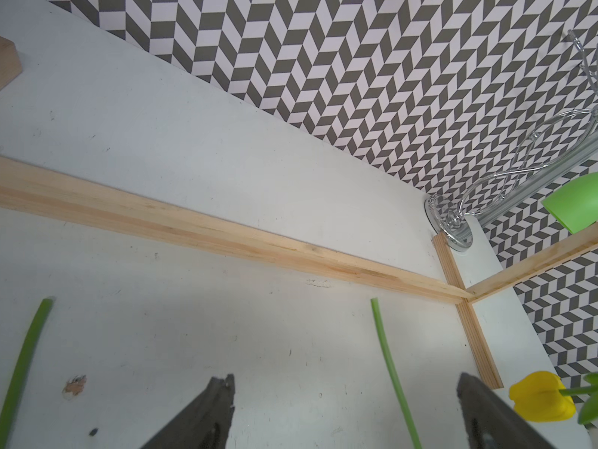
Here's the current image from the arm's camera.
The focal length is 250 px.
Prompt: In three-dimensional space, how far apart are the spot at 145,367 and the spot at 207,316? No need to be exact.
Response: Approximately 5 centimeters.

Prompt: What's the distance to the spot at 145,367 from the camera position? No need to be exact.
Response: Somewhere near 19 centimeters.

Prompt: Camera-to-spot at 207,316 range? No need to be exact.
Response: The spot at 207,316 sits about 23 centimeters away.

